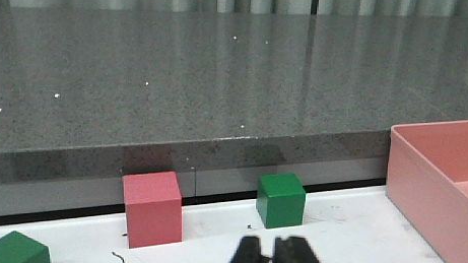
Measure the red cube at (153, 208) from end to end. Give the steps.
Real span: about 8.3 cm
Opposite edges: (150, 173), (157, 243)
Apparent span = sqrt((157 - 150)^2 + (243 - 173)^2) = 70 px
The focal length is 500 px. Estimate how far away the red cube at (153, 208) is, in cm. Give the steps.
Distance from the camera = focal length * real span / apparent span = 500 * 8.3 / 70 = 59.3 cm
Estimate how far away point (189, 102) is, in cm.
70.0
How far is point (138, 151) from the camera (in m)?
0.585
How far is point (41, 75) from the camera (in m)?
0.734
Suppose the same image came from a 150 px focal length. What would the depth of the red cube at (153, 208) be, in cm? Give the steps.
Distance from the camera = focal length * real span / apparent span = 150 * 8.3 / 70 = 17.8 cm
